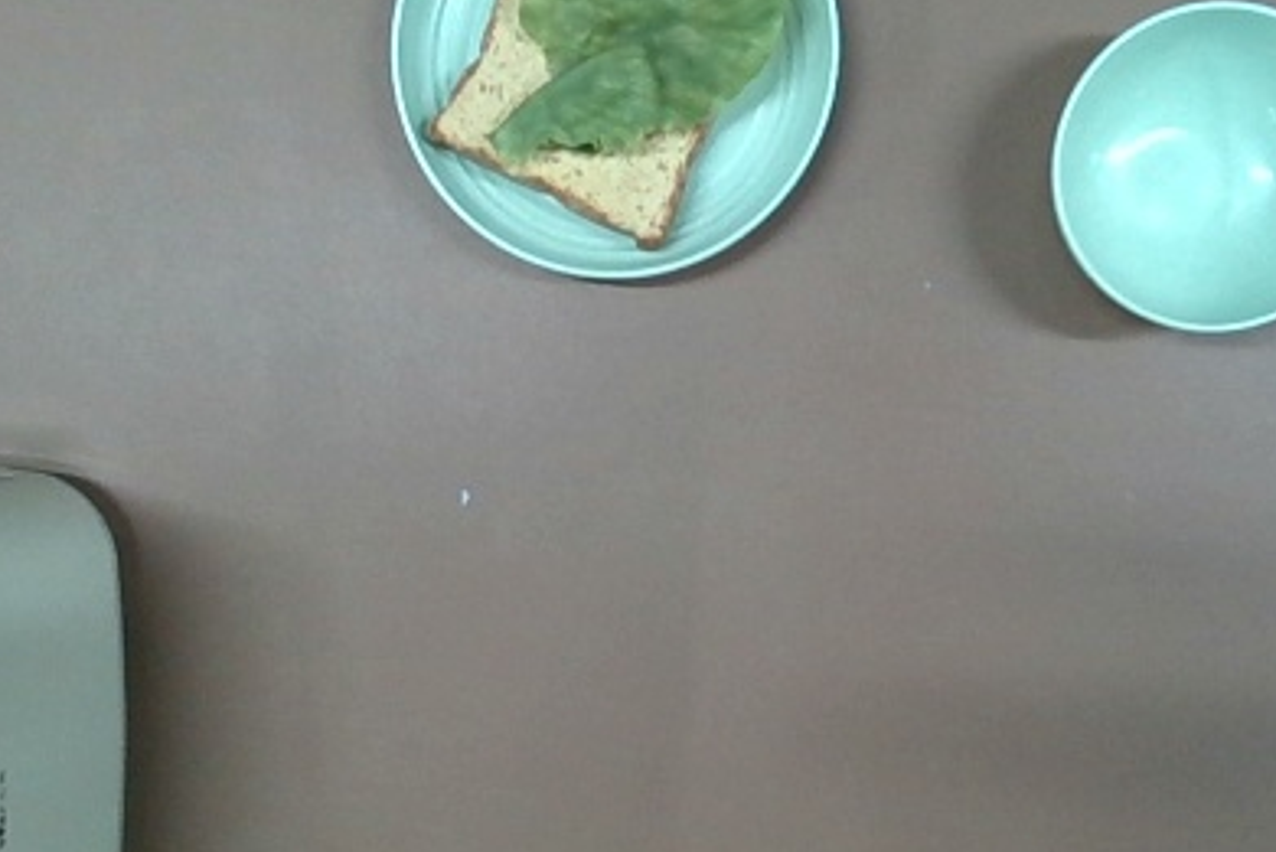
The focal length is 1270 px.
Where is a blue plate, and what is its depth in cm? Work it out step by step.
Pixel: (765, 142)
Edges: (393, 48), (837, 48)
Apparent size = 837 - 393 = 444 px
Real size ≈ 19.8 cm
Distance = focal length * real size / apparent size = 1270 * 19.8 / 444 = 56.6 cm
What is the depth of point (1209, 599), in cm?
58.8
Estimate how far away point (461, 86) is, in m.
0.563
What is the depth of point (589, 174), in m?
0.563
